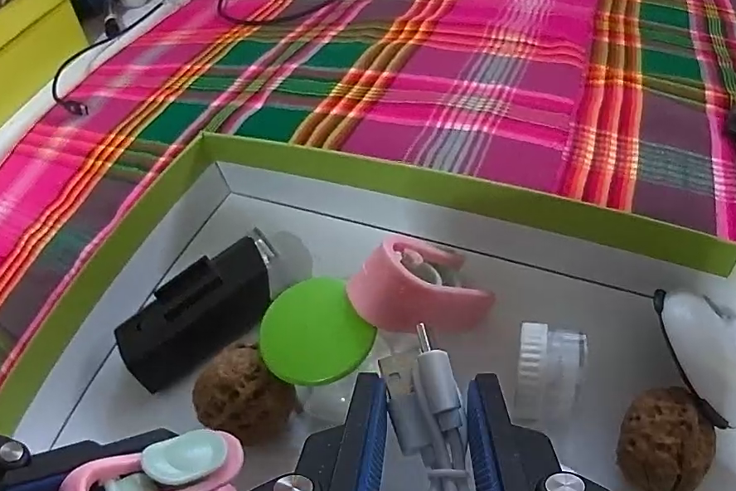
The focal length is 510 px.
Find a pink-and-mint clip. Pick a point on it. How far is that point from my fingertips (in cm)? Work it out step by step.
Where the fingertips would meet: pixel (424, 402), depth ~ 12.9 cm
Pink-and-mint clip: pixel (408, 283), depth ~ 12.7 cm
Forward = object depth - fingertip depth = 12.7 - 12.9 = -0.2 cm
Right of the fingertips ~ -0.4 cm
Down from the fingertips ~ -3.1 cm
Total distance = sqrt(forward**2 + right**2 + down**2) = sqrt((-0.2)**2 + (-0.4)**2 + (-3.1)**2) = 3.1 cm
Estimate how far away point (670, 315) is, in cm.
12.4
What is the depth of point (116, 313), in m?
0.17
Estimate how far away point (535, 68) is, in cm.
25.7
